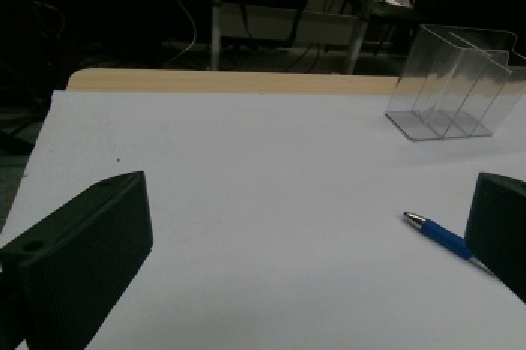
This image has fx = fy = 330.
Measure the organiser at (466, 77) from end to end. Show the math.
Actual size ≈ 13.1 cm
Edge pixels: (442, 137), (487, 29)
Size in the image = √((487 - 442)² + (137 - 29)²) = 117 px
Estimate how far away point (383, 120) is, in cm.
37.3
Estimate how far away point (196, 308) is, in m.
0.177
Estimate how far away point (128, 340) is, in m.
0.160
